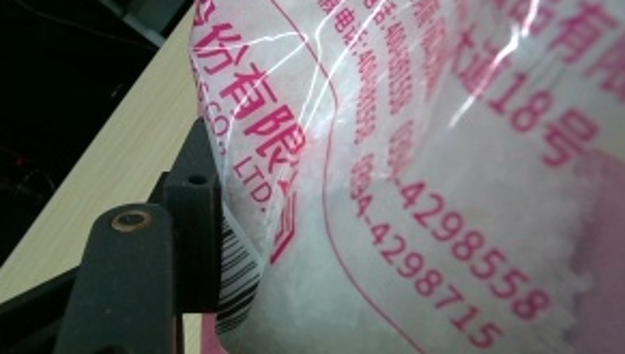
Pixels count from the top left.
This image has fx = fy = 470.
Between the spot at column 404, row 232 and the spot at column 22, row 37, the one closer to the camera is the spot at column 404, row 232.
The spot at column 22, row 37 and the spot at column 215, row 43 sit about 1513 millimeters from each other.
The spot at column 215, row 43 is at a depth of 102 millimeters.
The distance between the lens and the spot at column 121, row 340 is 52 millimeters.
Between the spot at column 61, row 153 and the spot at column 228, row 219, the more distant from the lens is the spot at column 61, row 153.
